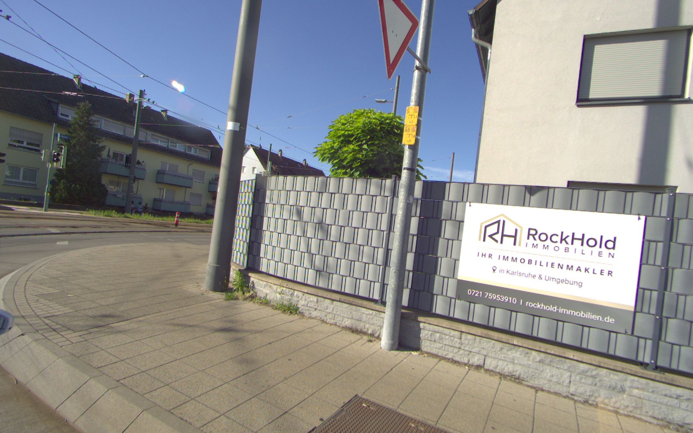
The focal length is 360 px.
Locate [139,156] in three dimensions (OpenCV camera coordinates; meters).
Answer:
(-21.38, -6.84, 36.51)

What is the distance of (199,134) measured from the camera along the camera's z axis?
47.8 m

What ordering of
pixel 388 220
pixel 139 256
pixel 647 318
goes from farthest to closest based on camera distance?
pixel 139 256
pixel 388 220
pixel 647 318

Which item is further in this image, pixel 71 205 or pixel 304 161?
pixel 304 161

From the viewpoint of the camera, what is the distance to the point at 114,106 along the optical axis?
37649mm

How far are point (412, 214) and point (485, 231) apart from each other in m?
0.78

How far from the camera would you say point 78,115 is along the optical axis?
91.8 ft

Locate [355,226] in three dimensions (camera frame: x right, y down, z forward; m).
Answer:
(0.09, 0.00, 4.47)

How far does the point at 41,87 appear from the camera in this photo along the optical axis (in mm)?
31268

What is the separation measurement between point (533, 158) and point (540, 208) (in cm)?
484

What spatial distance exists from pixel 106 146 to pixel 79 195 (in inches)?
321

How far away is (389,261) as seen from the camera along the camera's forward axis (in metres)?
4.20

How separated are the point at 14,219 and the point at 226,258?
13825mm

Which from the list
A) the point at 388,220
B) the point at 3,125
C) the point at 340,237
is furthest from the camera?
the point at 3,125

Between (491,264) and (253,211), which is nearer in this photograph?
(491,264)

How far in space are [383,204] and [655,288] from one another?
103 inches

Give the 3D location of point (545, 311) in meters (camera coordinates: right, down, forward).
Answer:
(1.88, 0.78, 3.38)

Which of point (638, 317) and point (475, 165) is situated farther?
point (475, 165)

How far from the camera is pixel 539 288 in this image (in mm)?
3466

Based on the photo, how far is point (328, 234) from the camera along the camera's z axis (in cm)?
465

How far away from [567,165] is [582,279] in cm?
501

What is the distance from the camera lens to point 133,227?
17273 mm

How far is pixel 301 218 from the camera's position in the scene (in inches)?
194
